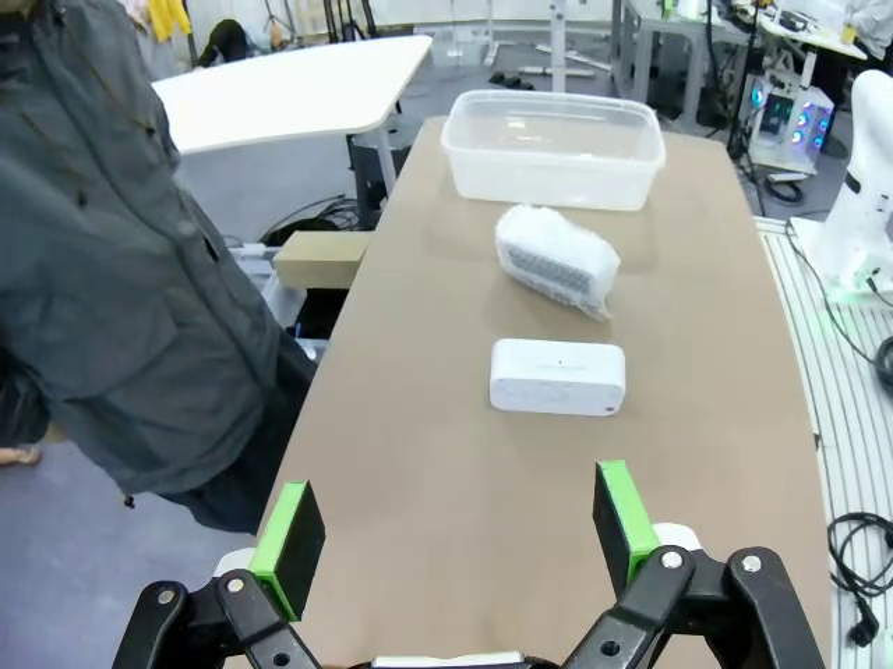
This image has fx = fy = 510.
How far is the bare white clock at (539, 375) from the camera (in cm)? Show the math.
True size ≈ 13.3 cm
Opposite edges: (489, 373), (624, 381)
Size in the image = √((624 - 489)² + (381 - 373)²) = 135 px
Distance = focal length × true size / size in the image = 510 × 13.3 / 135 = 50.2 cm
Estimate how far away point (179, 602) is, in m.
0.080
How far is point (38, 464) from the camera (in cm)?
153.8
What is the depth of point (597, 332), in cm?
59.5
